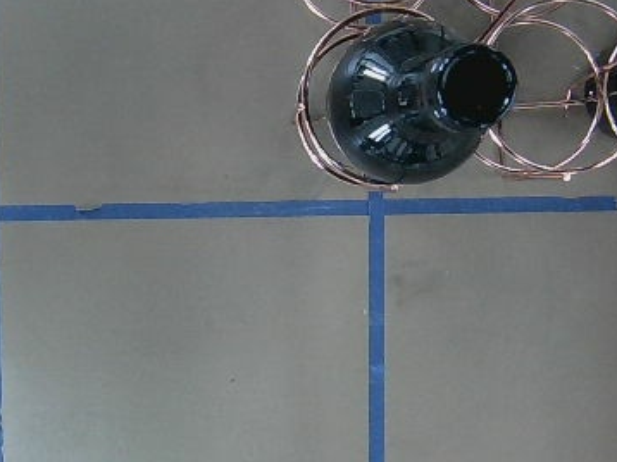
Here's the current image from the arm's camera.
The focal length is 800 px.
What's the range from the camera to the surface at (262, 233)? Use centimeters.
Approximately 50.3 cm.

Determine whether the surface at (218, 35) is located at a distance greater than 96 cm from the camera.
No.

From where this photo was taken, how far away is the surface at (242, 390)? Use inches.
Approximately 20.0 in.

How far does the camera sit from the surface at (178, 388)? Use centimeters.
Approximately 50.5 cm.

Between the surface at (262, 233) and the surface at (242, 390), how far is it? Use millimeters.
Approximately 101 mm.

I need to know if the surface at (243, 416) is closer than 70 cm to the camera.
Yes.

